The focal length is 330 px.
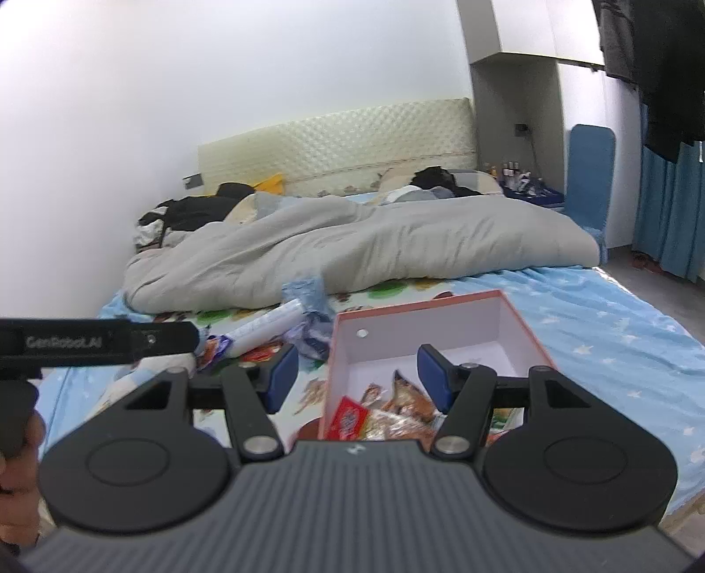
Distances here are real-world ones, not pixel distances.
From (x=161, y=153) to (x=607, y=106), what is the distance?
3.037 m

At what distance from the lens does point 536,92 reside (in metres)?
1.577

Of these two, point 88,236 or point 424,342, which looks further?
point 88,236

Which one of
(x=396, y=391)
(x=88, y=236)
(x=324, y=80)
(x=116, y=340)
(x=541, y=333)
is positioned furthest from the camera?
(x=324, y=80)

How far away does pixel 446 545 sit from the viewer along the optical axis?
3.2 cm

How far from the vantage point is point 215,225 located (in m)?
1.300

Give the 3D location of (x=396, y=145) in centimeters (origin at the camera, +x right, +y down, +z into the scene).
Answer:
(23.8, -78.7, 191.4)

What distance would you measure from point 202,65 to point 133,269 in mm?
1567

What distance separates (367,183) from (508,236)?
1.322 meters

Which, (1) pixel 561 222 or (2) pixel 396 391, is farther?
(1) pixel 561 222

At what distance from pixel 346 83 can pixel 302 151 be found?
1.765ft

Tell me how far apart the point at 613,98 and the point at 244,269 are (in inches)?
86.51

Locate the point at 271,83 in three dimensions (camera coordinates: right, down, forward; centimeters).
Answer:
(-56.7, -124.1, 184.2)

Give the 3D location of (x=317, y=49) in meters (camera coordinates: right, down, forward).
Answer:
(-0.264, -1.444, 1.746)

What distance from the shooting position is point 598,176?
50.38 inches

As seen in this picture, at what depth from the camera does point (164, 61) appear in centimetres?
170.5

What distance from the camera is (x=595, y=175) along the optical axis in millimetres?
1300

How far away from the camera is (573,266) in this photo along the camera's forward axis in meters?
0.771

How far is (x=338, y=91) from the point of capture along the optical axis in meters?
1.864

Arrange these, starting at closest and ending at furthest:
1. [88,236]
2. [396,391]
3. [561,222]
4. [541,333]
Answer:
[396,391], [541,333], [561,222], [88,236]

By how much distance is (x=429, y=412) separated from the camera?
408 millimetres

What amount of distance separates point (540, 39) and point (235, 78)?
1.905 metres

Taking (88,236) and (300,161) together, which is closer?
(88,236)
